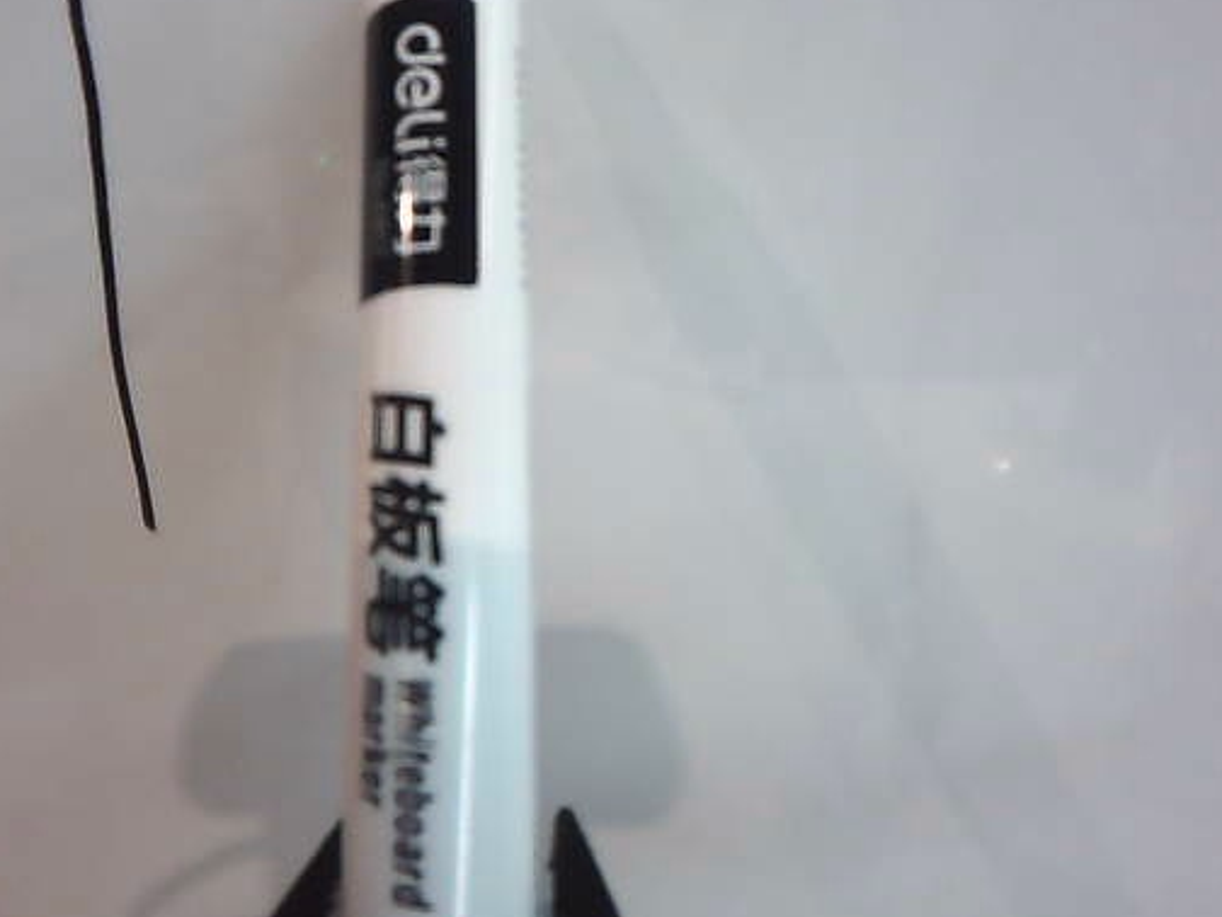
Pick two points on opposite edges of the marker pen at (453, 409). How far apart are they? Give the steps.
Actual size ≈ 1.4 cm
Edges: (364, 409), (529, 409)
Size in pixels = 529 - 364 = 165 px
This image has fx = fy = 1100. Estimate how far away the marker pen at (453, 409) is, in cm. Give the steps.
Distance = focal length * actual size / size in pixels = 1100 * 1.4 / 165 = 9.3 cm
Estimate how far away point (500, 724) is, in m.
0.08
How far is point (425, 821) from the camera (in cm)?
7.9
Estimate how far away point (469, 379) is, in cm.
8.9
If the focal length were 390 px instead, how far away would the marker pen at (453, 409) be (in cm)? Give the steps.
Distance = focal length * actual size / size in pixels = 390 * 1.4 / 165 = 3.3 cm
